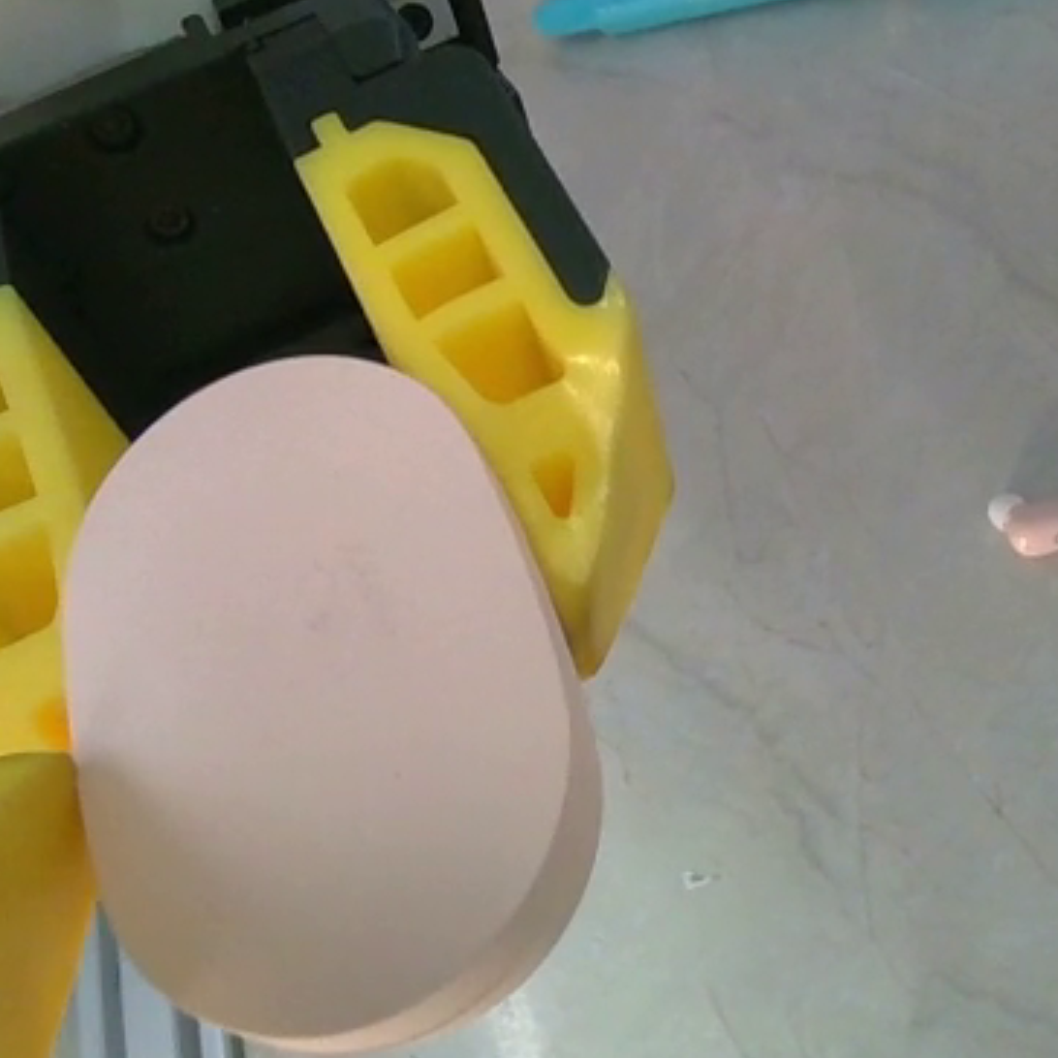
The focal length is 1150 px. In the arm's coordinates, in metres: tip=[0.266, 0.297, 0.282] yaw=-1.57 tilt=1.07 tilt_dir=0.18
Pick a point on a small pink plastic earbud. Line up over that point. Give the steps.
Small pink plastic earbud: at (1039, 530)
Spot straight below the gripper: (600, 812)
Offset right in the image ≈ 0.060 m
Offset up in the image ≈ 0.134 m
Image right, in the arm's axes = (cos(yaw), sin(yaw)) = (cos(-1.57), sin(-1.57)) = (0.001, -1.000)
Image up, in the arm's axes = (-sin(yaw), cos(yaw)) = (1.000, 0.001)
Move = offset right * image right + offset up * image up = 0.060 * (0.001, -1.000) + 0.134 * (1.000, 0.001) = (0.134, -0.060) m
Goal = tip + move = (0.266, 0.297) + (0.134, -0.060) = (0.400, 0.237) m
Length of the move = sqrt(0.134^2 + (-0.060)^2) = 0.147 m
Lined up before the move (within 0.02 m)? 0.147 >= 0.02, so no
